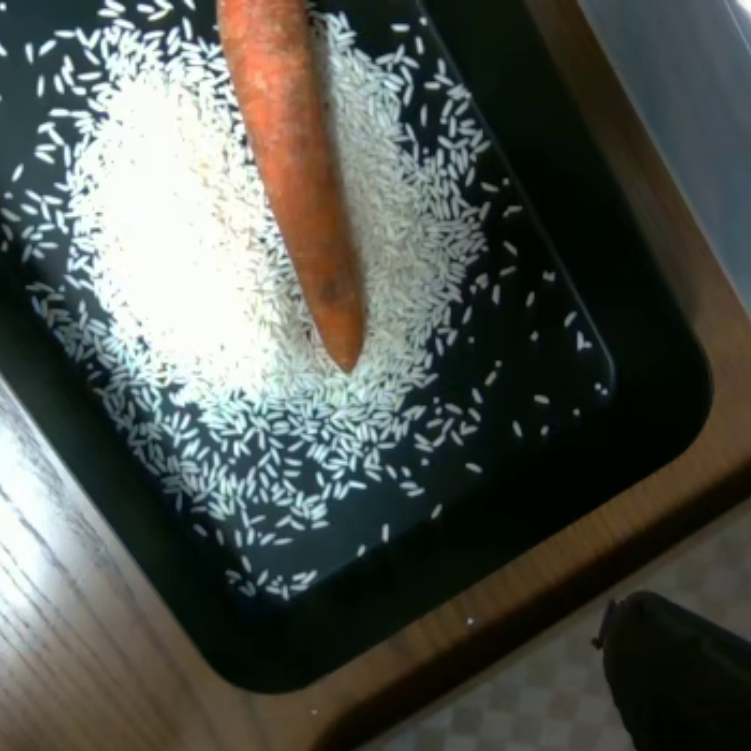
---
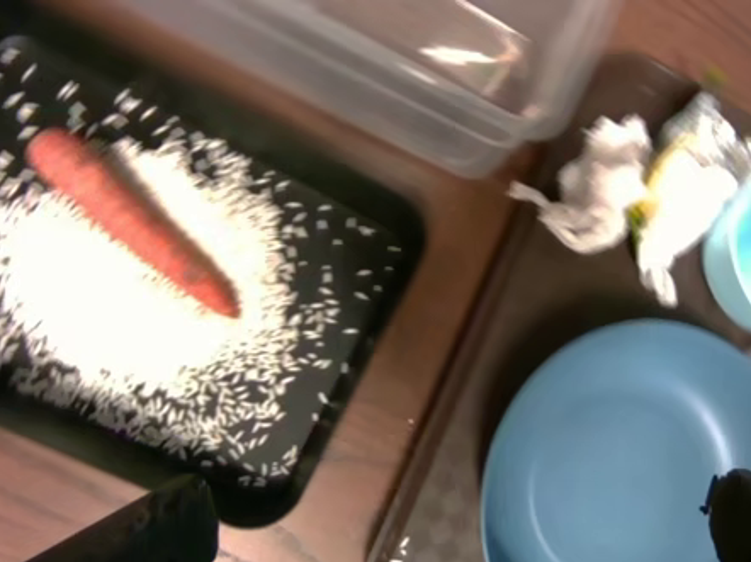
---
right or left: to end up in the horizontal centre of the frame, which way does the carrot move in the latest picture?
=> right
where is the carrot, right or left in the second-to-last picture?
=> left
